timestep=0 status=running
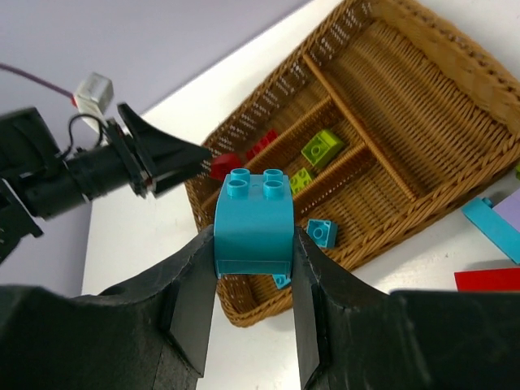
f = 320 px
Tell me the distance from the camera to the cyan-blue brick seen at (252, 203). 13.7 cm.
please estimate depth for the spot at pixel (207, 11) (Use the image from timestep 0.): 53.9 cm.
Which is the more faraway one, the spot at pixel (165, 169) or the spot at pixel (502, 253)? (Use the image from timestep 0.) The spot at pixel (165, 169).
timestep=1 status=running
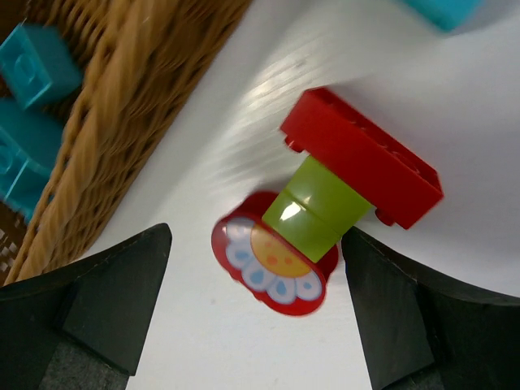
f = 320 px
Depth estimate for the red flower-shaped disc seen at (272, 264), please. 14.9 cm.
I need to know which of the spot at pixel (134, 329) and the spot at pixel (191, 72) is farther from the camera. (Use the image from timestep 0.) The spot at pixel (191, 72).
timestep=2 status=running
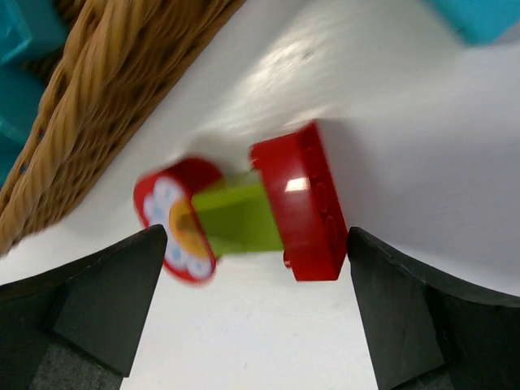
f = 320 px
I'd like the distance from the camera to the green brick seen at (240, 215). 13.9 cm.
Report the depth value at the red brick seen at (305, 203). 12.1 cm.
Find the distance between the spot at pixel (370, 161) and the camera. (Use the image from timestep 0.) 38.1 cm.
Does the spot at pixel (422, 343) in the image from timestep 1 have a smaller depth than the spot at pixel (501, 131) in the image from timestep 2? Yes.
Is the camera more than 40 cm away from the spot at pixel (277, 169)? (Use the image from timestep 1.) No.
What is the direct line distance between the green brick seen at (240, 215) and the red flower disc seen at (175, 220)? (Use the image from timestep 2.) 3.7 cm.
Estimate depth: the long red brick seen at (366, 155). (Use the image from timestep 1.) 11.8 cm.
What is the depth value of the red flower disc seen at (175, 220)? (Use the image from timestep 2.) 15.5 cm.
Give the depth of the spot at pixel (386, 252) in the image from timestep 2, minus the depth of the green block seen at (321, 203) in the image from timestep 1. -2.4 cm.
